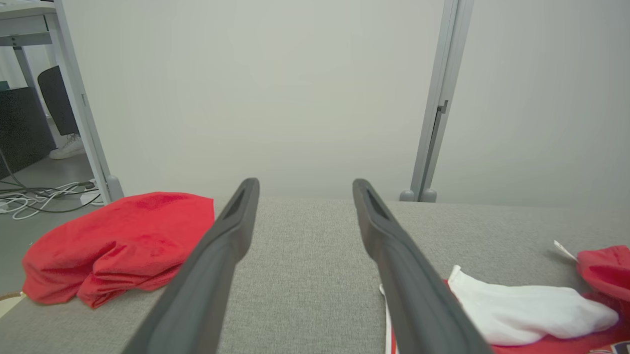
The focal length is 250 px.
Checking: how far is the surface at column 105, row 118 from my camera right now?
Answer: 711 mm
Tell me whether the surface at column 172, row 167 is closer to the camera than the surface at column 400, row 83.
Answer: no
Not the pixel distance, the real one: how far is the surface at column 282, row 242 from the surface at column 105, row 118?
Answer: 750 mm
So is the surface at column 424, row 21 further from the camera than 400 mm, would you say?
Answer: yes
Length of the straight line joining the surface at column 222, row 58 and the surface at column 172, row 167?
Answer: 379 mm
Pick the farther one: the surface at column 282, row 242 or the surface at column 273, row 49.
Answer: the surface at column 273, row 49
